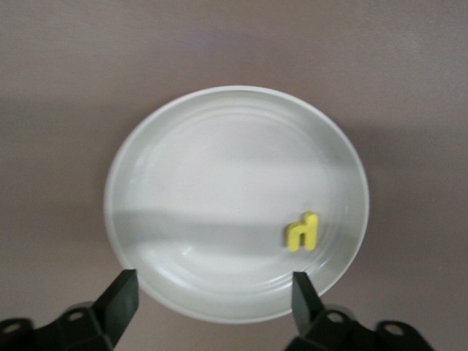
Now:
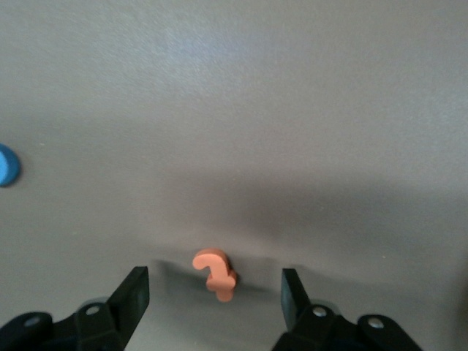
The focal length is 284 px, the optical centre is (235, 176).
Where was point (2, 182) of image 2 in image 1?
out of view
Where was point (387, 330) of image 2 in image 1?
on the gripper
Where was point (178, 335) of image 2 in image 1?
out of view
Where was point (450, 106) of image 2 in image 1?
[40, 81]
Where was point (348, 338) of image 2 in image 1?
on the gripper
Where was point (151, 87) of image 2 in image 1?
out of view
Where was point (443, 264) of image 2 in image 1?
[83, 186]
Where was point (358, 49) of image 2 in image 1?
out of view
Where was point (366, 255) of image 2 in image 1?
[34, 189]
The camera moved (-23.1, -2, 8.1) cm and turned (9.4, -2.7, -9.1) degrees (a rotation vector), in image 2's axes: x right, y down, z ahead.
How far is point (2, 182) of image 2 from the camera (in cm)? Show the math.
In image 1: out of view, so can't triangulate
Estimated depth ≈ 16.0 cm
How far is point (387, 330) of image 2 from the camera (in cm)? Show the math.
In image 1: it moves with the camera, so can't triangulate
Estimated depth ≈ 9.7 cm
